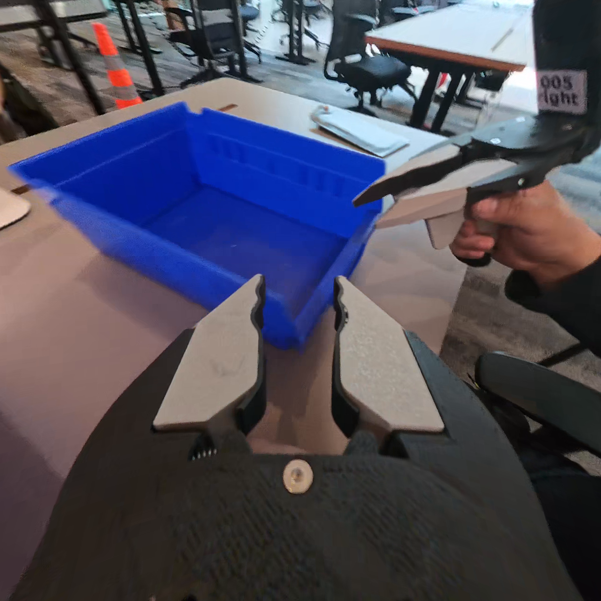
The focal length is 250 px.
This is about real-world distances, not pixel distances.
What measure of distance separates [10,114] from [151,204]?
213.8cm

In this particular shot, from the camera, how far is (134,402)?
68mm

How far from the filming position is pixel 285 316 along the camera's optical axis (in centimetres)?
17.2

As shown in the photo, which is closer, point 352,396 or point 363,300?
point 352,396

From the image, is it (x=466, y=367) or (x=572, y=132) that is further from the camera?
(x=466, y=367)

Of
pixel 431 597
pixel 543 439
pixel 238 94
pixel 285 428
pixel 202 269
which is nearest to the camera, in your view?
pixel 431 597

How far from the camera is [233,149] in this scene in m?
0.330

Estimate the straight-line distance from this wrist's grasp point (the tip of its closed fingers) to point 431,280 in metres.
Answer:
0.223

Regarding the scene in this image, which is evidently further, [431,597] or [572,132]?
[572,132]

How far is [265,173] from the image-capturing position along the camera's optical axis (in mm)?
329

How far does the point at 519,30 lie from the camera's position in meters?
1.607

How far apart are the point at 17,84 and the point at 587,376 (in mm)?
3215

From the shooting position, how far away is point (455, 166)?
22.1 cm

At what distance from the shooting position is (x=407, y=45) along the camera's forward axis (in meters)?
1.199

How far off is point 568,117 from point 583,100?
17 millimetres

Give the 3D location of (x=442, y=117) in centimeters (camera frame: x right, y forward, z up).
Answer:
(118.0, 209.1, 151.5)

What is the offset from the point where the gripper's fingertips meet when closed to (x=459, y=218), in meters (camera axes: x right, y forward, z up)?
(0.133, 0.059, 0.055)

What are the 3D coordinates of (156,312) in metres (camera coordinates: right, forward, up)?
(-0.148, 0.260, -0.013)

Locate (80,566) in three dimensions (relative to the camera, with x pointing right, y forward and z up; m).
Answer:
(-0.034, 0.039, -0.041)

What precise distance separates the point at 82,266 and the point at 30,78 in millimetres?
4314

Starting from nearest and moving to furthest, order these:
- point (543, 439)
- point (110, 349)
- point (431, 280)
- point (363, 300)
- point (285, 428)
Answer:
1. point (363, 300)
2. point (285, 428)
3. point (110, 349)
4. point (431, 280)
5. point (543, 439)

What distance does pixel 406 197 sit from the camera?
0.193 metres

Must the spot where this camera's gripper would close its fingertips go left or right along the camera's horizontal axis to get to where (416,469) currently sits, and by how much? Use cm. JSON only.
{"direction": "right", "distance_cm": 2.4}

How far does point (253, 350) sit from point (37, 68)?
4.943 metres

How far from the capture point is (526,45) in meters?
1.321

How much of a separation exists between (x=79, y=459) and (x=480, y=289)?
1582mm

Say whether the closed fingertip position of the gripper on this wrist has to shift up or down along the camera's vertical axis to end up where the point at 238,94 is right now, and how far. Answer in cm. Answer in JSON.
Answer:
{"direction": "up", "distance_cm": 51.5}
